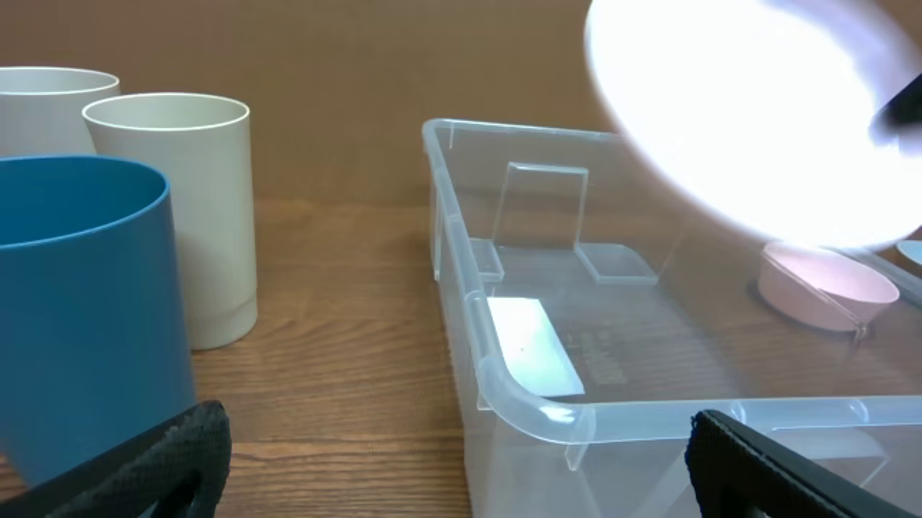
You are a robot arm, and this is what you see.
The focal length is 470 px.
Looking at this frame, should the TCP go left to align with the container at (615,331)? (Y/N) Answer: N.
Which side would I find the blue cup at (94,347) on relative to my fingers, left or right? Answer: Left.
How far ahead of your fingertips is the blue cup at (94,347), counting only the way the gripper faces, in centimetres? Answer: 8.2 centimetres.
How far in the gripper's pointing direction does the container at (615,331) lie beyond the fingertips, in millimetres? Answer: 272 millimetres.
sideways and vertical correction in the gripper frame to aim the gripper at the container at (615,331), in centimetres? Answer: 13.5 centimetres right, 16.5 centimetres down.
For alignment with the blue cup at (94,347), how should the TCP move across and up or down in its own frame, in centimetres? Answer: 14.9 centimetres left, 4.3 centimetres down.
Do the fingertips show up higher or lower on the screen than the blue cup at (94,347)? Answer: Lower.
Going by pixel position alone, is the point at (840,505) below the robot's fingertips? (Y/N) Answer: Y.
